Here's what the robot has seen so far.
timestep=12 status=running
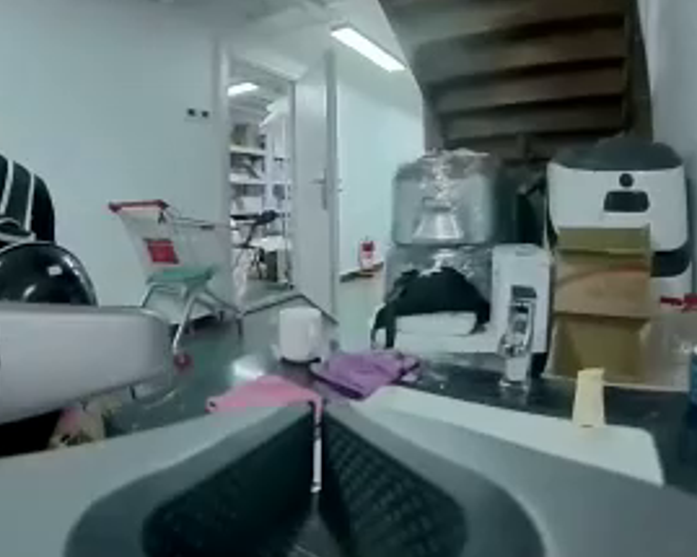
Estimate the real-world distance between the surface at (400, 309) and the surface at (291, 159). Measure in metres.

2.44 meters

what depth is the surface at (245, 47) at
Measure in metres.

2.60 meters

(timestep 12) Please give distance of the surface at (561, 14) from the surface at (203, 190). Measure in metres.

2.38 meters

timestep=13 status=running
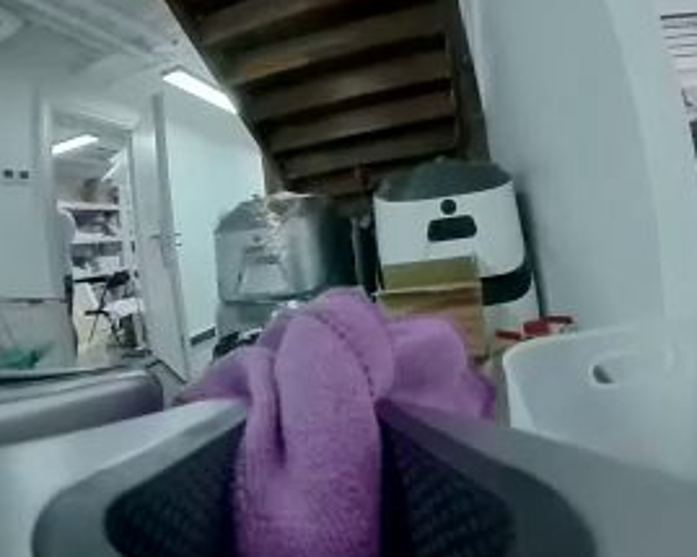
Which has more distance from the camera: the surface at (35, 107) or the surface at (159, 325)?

the surface at (159, 325)

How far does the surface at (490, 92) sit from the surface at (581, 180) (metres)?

1.22 meters

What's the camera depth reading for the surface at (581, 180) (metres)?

0.86 meters

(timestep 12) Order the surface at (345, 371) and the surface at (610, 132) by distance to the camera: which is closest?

the surface at (345, 371)

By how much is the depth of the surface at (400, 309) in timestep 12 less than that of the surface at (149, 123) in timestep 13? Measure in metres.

0.97 meters

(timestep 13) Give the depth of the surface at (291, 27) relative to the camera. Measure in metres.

1.65 meters

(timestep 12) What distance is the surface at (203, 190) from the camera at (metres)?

2.50 meters

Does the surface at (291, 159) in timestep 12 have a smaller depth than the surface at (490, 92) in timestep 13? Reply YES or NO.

NO

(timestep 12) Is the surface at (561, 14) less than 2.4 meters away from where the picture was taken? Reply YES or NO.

YES

